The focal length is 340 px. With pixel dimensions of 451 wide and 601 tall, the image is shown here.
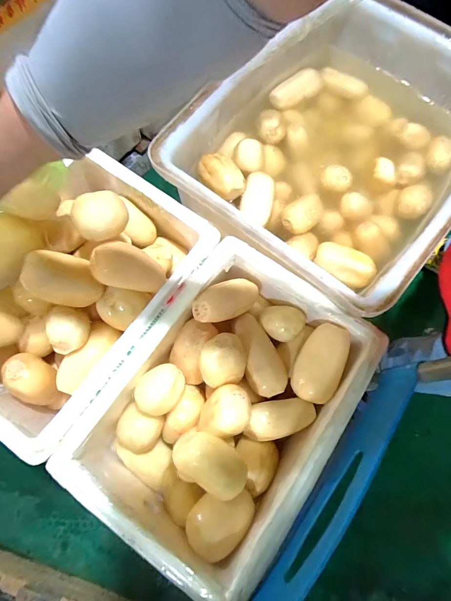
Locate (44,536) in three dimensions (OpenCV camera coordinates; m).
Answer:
(-0.475, 0.618, 0.886)

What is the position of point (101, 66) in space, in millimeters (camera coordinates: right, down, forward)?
(-88, -167, 240)

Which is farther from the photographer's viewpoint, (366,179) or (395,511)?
(395,511)

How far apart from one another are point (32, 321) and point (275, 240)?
48.1cm

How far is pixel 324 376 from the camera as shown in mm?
604

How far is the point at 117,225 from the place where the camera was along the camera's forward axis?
22.10 inches

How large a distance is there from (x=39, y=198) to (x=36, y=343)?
27.4 centimetres

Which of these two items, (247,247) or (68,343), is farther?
(247,247)

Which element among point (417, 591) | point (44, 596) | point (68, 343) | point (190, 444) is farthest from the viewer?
point (417, 591)

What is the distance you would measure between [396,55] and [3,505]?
1.611 meters

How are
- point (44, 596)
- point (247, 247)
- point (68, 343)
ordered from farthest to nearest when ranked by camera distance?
point (44, 596), point (247, 247), point (68, 343)

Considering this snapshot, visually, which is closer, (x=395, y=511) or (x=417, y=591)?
(x=417, y=591)

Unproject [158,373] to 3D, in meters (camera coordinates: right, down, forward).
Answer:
(-0.120, 0.132, 0.608)

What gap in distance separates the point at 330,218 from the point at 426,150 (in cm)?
38.0

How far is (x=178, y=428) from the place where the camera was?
648mm

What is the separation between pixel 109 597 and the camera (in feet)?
2.664

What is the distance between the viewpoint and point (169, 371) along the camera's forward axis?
2.020 ft

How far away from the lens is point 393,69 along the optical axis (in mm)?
942

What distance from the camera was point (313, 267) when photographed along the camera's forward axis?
0.636 m

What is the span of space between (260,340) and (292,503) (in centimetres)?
27.1

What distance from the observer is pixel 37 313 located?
2.064 feet

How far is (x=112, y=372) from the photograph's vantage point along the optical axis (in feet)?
1.894

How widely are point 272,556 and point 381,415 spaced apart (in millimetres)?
265
